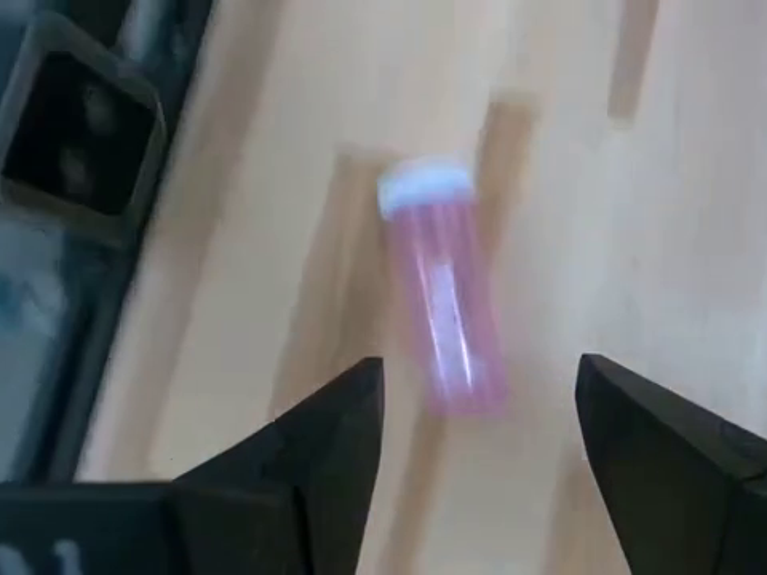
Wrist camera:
[request] Please say distance from gripper finger tip until the pink medicine bottle. In meters, please. Leave out the unit.
[reply] 0.04
